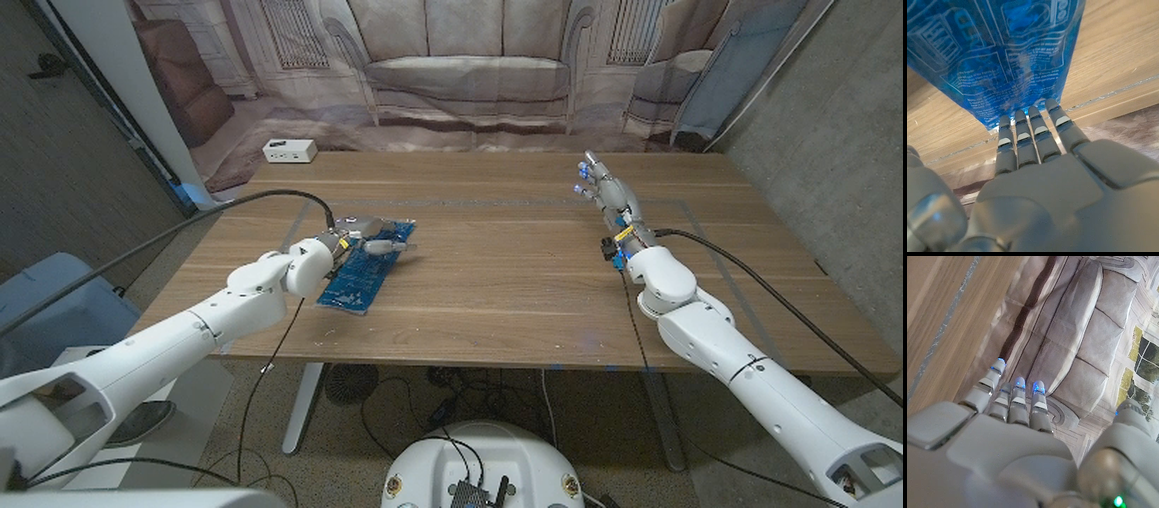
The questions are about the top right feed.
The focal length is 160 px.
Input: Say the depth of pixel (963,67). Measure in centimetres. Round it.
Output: Approx. 11 cm.
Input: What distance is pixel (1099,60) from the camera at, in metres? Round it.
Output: Approx. 0.18 m.
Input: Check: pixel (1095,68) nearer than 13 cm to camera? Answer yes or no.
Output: No.
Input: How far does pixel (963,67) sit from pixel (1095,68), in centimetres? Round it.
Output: Approx. 15 cm.
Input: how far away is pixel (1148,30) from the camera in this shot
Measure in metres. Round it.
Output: Approx. 0.15 m.
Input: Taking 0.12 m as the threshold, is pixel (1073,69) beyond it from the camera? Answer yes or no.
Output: Yes.
